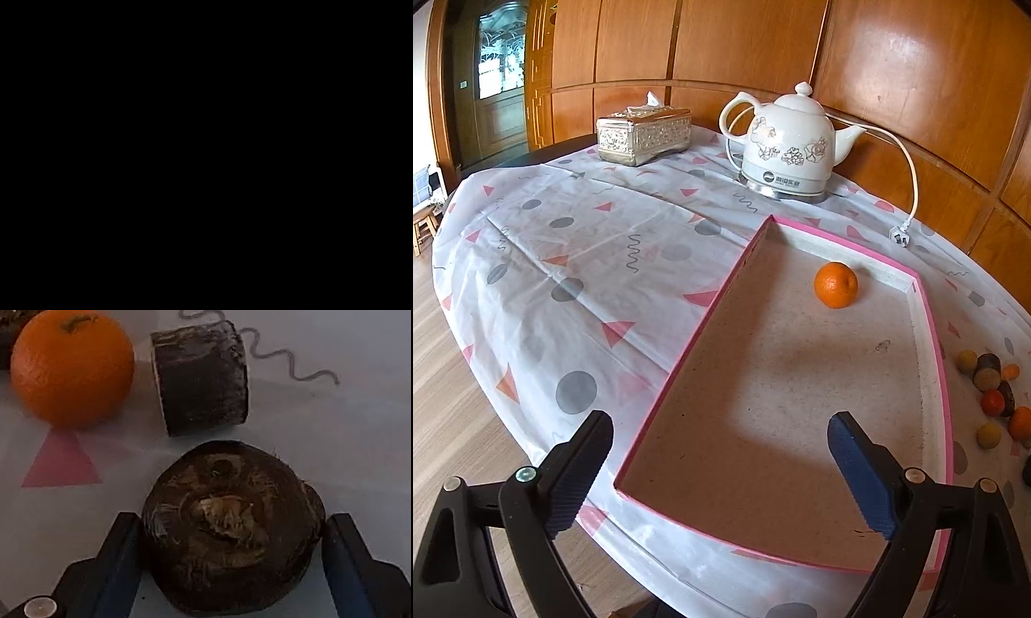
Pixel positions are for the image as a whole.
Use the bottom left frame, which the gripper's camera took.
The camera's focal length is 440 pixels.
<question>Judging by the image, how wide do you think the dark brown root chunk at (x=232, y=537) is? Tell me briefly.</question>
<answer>1.8 inches</answer>
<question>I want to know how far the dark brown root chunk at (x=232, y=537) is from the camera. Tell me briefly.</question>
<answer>Its depth is about 4.0 inches.</answer>
